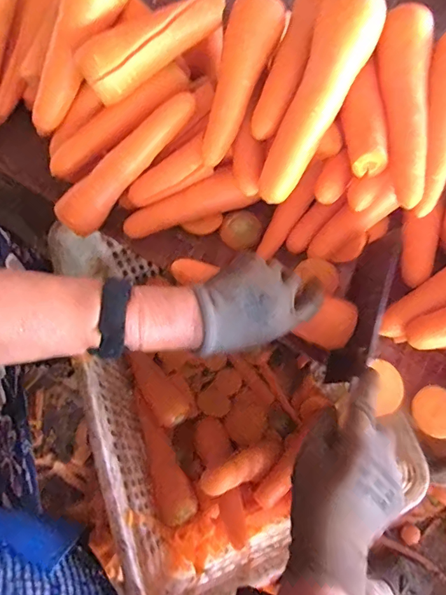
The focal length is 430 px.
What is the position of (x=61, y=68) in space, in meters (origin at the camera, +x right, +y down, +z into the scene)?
(-0.184, -0.262, 0.489)

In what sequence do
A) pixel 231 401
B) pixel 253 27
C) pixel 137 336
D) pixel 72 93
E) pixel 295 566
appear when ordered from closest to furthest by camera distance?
1. pixel 295 566
2. pixel 137 336
3. pixel 253 27
4. pixel 72 93
5. pixel 231 401

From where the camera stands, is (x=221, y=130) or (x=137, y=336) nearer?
(x=137, y=336)

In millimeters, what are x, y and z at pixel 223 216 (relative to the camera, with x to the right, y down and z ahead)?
(1, -102, 539)

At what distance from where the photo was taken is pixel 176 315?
0.41 metres

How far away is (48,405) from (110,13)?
2.094ft

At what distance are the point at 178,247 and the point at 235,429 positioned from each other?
0.36m

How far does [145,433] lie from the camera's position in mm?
739

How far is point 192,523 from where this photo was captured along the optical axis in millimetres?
637

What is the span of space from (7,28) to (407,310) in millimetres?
597

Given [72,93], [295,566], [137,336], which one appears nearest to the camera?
[295,566]

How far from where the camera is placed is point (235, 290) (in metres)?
0.42

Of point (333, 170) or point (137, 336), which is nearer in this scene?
point (137, 336)

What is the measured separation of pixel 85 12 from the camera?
0.46 metres

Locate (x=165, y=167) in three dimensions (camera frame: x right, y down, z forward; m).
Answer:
(-0.068, -0.155, 0.511)

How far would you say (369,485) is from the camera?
341 mm

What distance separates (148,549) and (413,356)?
396mm

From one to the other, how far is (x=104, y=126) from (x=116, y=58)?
0.266ft

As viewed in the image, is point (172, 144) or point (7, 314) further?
point (172, 144)

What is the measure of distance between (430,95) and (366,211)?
0.14 metres

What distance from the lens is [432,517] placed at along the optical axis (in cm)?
74.6

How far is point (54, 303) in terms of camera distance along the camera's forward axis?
0.36 meters

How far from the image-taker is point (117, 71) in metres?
0.46
